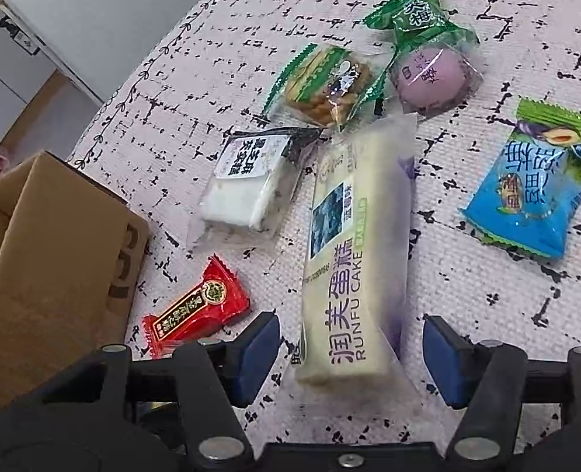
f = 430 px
**Camera distance of pixel column 70, row 94?**
191.1 cm

**Find the depth of pixel column 232, row 329.**
21.3 cm

**what's the real distance pixel column 267, row 87 to pixel column 232, row 329**
17.1 cm

**Can you tell me which is farther away, pixel column 267, row 87 or pixel column 355, row 218?**
pixel column 267, row 87

**Tell me the distance from the viewpoint to pixel column 307, row 423.**
16.6 cm

